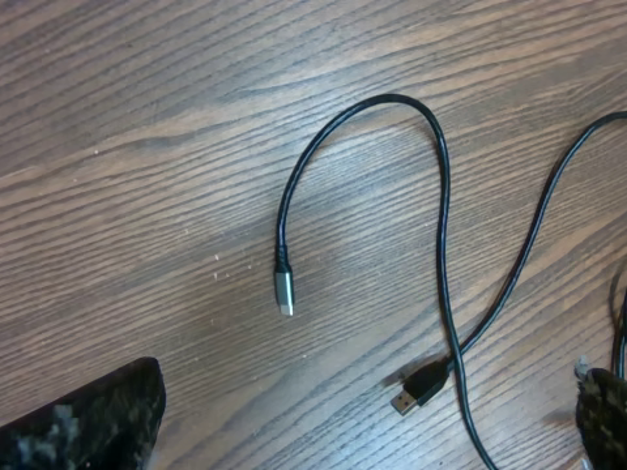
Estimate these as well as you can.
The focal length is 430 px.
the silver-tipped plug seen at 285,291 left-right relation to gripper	Left
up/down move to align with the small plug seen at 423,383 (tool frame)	Down: 13cm
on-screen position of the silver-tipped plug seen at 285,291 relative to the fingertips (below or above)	Above
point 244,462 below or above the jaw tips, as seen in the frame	Below
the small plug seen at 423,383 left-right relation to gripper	Right
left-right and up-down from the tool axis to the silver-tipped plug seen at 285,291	Left: 5cm / down: 7cm
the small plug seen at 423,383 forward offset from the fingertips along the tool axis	13cm
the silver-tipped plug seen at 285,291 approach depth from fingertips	14cm
